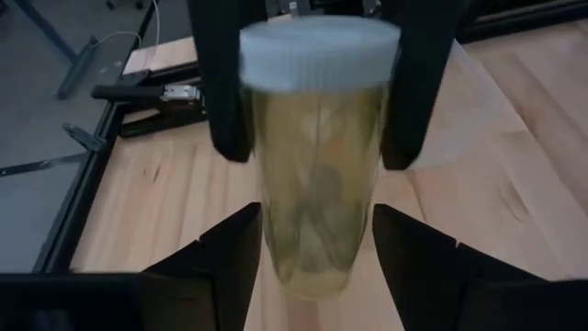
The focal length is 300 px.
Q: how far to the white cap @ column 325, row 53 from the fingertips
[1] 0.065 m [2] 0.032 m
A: [1]
